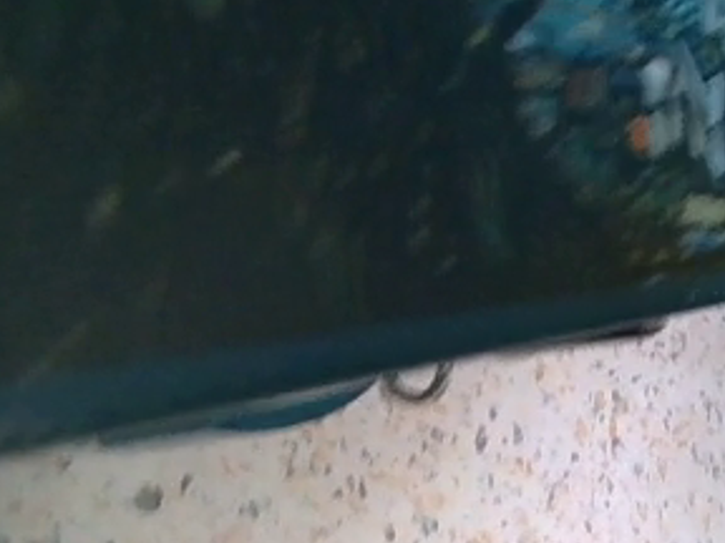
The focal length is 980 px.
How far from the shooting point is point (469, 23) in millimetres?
63

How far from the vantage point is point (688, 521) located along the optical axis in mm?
213

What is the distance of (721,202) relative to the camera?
0.276ft

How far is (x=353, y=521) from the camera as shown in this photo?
0.148 meters

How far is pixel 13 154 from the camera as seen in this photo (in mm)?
42

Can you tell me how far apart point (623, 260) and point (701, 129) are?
18 millimetres

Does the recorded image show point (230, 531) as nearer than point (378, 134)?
No

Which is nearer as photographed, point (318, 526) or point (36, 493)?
point (36, 493)

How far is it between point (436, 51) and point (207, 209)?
0.79 inches

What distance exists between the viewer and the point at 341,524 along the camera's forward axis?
14.7cm

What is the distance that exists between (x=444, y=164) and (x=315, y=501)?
0.307 feet

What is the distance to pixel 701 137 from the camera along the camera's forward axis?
3.25 inches

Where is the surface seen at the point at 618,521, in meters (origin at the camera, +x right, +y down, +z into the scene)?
(0.052, 0.051, 0.194)

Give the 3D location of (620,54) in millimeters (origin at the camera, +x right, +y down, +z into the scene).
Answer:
(20, -17, 75)

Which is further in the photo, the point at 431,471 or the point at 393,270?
the point at 431,471

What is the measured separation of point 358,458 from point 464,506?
0.025m

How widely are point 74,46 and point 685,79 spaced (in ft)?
0.181

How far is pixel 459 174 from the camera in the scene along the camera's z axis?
0.061 m

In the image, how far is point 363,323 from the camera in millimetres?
54

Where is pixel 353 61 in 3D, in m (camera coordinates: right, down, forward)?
(0.000, -0.012, 0.056)

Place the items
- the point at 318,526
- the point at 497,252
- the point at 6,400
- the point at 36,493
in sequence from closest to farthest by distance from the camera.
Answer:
the point at 6,400 → the point at 497,252 → the point at 36,493 → the point at 318,526

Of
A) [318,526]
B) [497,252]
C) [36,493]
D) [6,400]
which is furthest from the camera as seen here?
[318,526]
